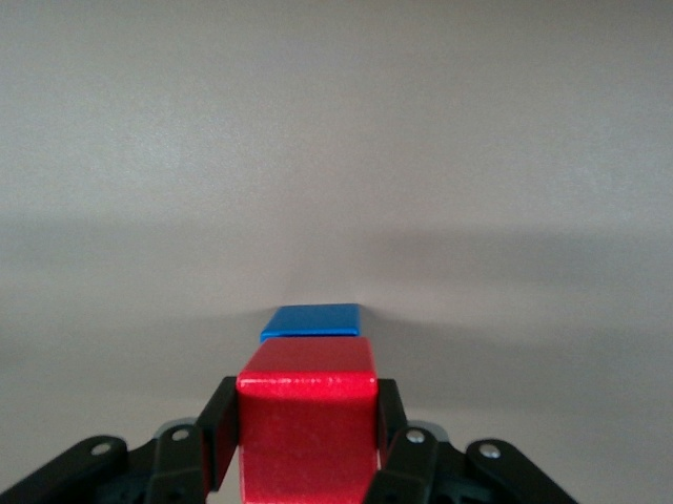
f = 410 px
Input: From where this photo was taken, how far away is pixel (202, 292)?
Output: About 24.6 cm.
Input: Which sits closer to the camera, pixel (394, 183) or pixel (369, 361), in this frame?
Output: Pixel (369, 361).
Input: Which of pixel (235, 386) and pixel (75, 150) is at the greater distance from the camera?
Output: Pixel (75, 150).
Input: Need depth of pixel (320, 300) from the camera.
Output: About 24.3 cm.
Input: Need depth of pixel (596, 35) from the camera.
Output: About 21.7 cm.
